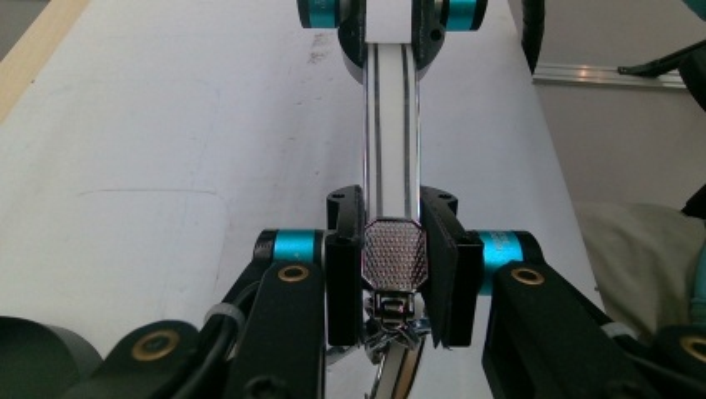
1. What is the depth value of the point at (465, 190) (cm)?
28.7 centimetres
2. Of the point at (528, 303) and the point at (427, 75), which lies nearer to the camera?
the point at (528, 303)
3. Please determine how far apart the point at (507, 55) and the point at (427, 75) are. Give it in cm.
8.8 centimetres
